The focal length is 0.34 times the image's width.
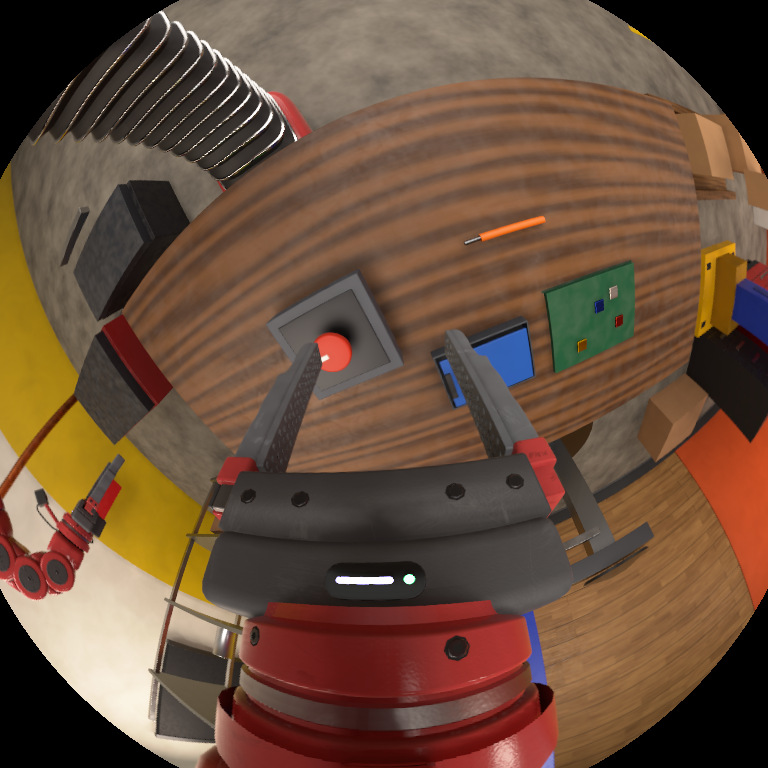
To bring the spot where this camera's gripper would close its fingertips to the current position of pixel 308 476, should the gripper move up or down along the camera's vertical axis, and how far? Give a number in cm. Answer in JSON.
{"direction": "down", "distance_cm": 4.8}

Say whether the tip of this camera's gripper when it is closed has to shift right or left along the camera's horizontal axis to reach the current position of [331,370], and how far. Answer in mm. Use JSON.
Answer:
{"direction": "left", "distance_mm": 84}

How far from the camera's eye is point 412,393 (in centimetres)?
55.6

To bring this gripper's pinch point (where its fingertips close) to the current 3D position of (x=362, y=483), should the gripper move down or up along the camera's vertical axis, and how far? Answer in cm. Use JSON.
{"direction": "down", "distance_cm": 4.8}

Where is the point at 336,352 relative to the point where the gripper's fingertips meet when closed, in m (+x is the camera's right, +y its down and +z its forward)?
(-0.072, -0.025, 0.234)

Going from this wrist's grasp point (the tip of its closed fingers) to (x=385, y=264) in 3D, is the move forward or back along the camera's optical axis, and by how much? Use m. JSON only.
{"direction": "forward", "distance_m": 0.241}

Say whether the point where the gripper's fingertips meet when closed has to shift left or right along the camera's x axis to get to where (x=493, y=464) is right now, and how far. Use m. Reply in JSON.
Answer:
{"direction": "right", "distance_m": 0.029}

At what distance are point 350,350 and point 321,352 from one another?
4.6 cm

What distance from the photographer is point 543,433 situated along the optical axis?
2.108ft

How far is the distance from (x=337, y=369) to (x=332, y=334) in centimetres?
5.9

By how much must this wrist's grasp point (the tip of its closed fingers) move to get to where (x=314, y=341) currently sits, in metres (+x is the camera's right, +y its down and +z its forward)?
(-0.106, -0.042, 0.227)

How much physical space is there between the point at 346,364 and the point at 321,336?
60 mm

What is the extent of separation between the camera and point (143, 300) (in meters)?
0.404

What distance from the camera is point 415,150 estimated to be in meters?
0.296

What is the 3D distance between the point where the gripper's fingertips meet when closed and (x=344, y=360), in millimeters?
250

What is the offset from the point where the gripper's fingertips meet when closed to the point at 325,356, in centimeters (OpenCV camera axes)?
(-9.0, -1.9, 23.3)

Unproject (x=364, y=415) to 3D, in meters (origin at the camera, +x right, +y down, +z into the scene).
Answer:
(-0.044, 0.071, 0.588)

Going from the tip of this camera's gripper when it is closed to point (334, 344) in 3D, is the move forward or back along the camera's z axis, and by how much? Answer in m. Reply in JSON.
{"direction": "forward", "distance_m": 0.226}

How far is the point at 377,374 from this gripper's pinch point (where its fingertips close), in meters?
0.303

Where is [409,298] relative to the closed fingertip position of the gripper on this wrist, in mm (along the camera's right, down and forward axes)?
(46, -126, 275)
